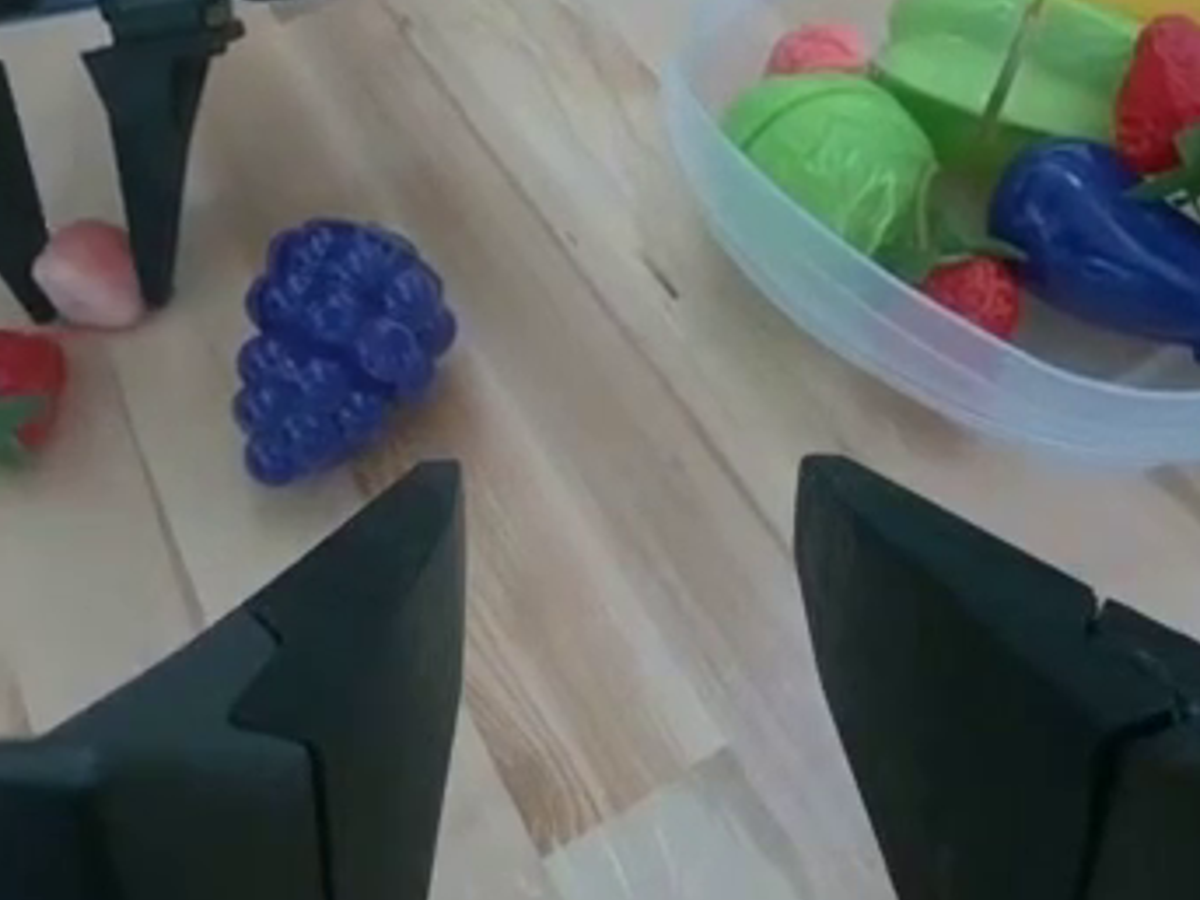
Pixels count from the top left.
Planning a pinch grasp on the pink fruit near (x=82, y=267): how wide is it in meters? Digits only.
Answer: 0.024
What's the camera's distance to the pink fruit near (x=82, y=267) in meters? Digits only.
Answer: 0.298
